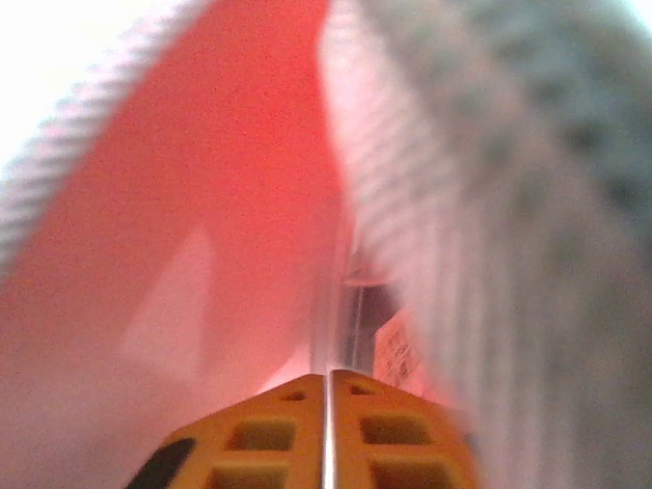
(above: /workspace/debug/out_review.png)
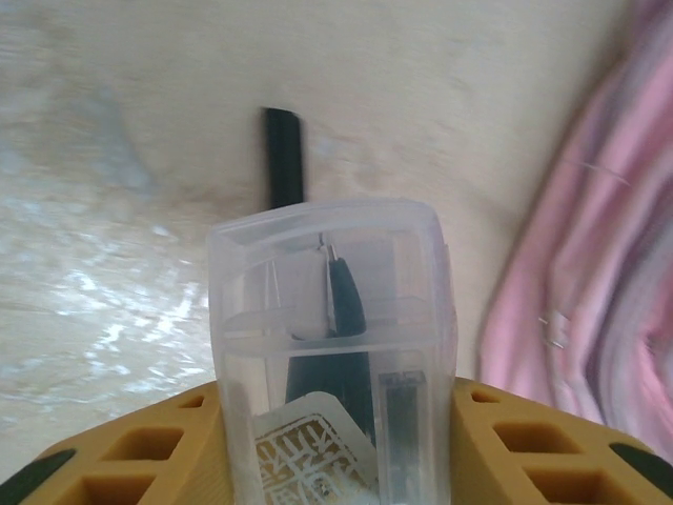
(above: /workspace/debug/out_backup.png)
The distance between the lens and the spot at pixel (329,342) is 7.4 cm.
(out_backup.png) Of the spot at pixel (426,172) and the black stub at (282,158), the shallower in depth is the black stub at (282,158).
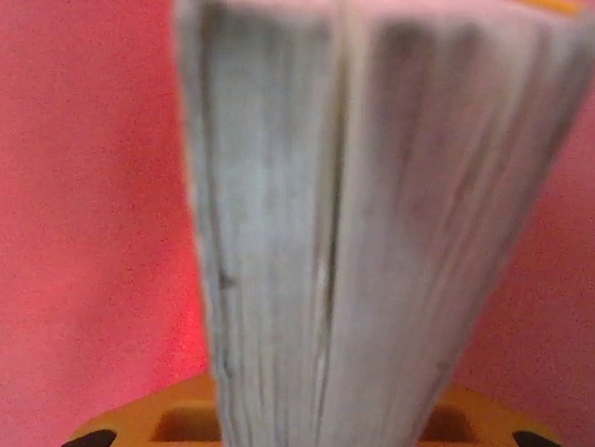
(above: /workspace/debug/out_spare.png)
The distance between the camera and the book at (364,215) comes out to 4.6 cm.
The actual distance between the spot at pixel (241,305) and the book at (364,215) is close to 1.6 cm.
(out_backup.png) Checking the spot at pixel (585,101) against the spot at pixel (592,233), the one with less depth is the spot at pixel (592,233).
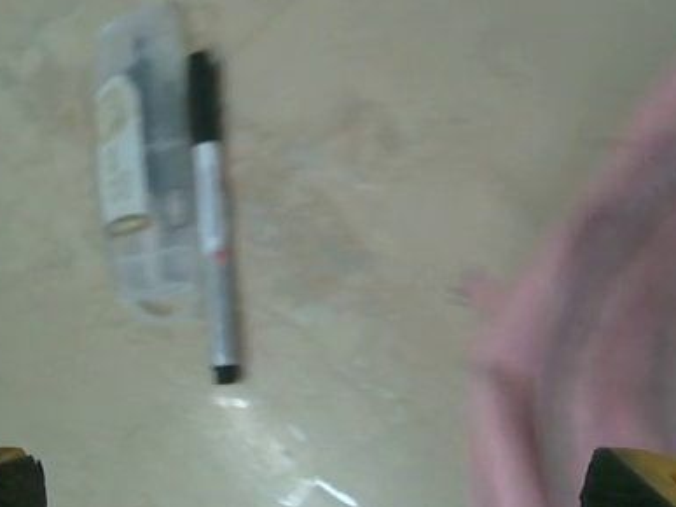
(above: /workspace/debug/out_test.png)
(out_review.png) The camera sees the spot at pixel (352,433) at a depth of 6.5 cm.
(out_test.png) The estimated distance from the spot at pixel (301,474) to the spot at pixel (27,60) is 24.7 cm.
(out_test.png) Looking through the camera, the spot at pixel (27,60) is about 34.2 cm away.
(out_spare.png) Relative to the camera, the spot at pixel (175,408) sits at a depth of 7.2 cm.
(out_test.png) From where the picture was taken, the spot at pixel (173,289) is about 29.3 cm away.
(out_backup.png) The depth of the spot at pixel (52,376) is 14.1 cm.
